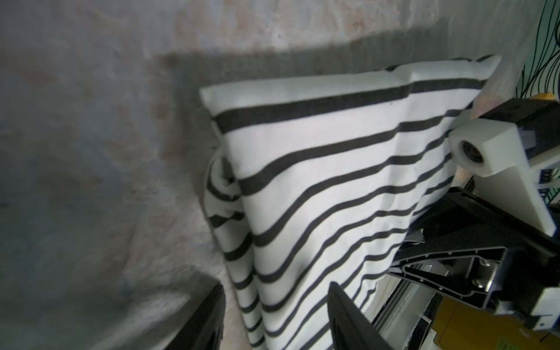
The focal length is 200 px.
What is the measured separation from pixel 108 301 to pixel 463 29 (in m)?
0.289

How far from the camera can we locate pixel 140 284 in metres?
0.071

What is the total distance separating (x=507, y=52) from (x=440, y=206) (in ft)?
0.927

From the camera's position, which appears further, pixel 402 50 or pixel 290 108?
pixel 402 50

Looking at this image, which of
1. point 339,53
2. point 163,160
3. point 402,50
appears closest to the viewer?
point 163,160

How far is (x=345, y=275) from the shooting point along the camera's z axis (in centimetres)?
14.4

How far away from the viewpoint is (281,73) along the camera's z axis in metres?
0.077

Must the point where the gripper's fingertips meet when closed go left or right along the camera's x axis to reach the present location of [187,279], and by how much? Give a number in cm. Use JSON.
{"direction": "left", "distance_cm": 3.6}

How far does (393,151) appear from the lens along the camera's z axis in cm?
11.2

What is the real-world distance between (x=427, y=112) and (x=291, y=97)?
0.299 ft

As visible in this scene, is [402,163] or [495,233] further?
[495,233]

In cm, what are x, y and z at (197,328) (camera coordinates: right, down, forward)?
(-2.6, 4.6, 6.5)

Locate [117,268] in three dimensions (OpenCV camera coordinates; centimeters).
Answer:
(-5.2, 2.8, 6.5)

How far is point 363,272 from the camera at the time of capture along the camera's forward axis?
0.553 feet

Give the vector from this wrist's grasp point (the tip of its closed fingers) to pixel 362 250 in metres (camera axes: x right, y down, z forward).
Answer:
(0.068, 0.001, 0.059)

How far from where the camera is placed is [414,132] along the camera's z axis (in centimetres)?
11.0

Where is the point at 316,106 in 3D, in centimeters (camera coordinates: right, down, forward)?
(1.4, -2.4, 7.0)

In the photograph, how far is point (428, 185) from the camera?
162 mm

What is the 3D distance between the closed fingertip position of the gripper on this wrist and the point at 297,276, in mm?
14

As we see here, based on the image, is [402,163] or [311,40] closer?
[311,40]

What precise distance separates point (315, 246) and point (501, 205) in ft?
0.583

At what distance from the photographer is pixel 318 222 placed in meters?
0.099

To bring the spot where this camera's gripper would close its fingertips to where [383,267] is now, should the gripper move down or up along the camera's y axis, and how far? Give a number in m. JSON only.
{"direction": "down", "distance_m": 0.020}

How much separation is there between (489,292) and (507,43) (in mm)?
314

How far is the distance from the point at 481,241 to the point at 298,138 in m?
0.171

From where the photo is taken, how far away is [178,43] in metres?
0.057

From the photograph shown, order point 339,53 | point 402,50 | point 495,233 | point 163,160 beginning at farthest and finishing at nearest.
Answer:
point 495,233
point 402,50
point 339,53
point 163,160
